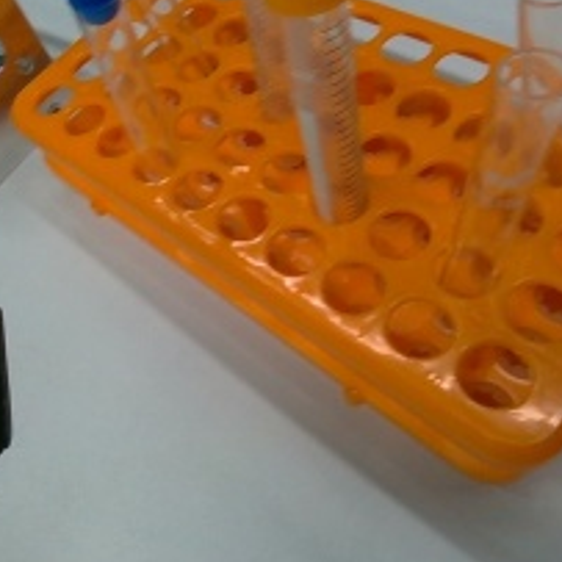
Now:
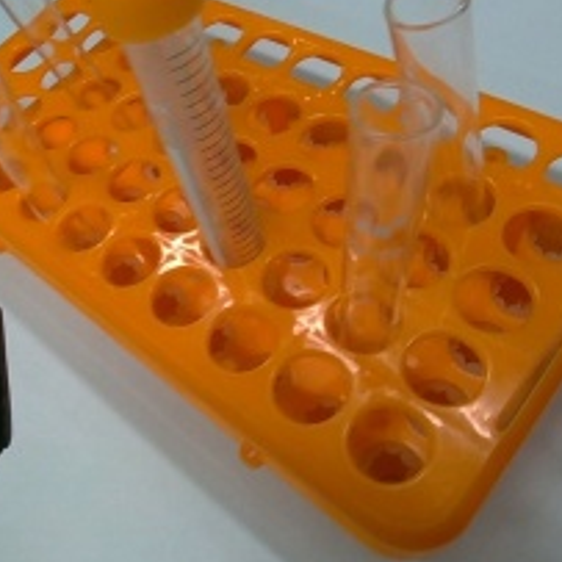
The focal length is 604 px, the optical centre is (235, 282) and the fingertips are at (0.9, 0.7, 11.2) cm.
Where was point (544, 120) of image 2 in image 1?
out of view
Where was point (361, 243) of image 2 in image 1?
[485, 195]
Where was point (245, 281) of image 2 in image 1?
[351, 236]
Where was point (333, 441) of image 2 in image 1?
[445, 374]
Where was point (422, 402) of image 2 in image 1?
[523, 341]
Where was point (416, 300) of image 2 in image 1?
[514, 252]
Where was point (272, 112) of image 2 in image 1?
[367, 84]
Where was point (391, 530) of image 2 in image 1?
[501, 447]
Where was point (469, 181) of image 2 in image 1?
out of view
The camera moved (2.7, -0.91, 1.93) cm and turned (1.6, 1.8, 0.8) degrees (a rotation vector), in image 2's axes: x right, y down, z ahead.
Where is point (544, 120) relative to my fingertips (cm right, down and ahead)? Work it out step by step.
In image 1: out of view, so can't triangulate
Depth by eye ≈ 17.1 cm
Right of the camera = (x - centre x) · depth / focal length = (544 - 235) · 17.1 / 604 = 8.7 cm
Down from the camera = (y - centre y) · depth / focal length = (120 - 282) · 17.1 / 604 = -4.6 cm
From the fingertips = (right, down, depth) - fingertips = (8.7, -4.6, 17.1) - (0.9, 0.7, 11.2) = (7.8, -5.3, 5.9) cm
Between the fingers? no
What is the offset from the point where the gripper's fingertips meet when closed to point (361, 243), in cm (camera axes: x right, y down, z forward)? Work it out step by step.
In image 1: (485, 195)
Lens distortion: small
With the camera's turn undone = (485, 195) rotated by (-1.6, -1.8, -0.8) degrees = (461, 210)
Shift in x = 461 - 361 = 100 px
Pixels from centre = 461 - 235 = 226 px
Depth = (focal length · move right - pixels from centre · move ahead) / shift = (604 · 2.7 - 226 · 1.93) / 100 = (1630.8 - 436.18) / 100 = 1194.62 / 100 = 11.9 cm
Right of the camera = (x - centre x) · depth / focal length = (361 - 235) · 11.9 / 604 = 2.5 cm
Down from the camera = (y - centre y) · depth / focal length = (243 - 282) · 11.9 / 604 = -0.8 cm
From the fingertips = (right, down, depth) - fingertips = (2.5, -0.8, 11.9) - (0.9, 0.7, 11.2) = (1.6, -1.5, 0.7) cm
Between the fingers? maybe
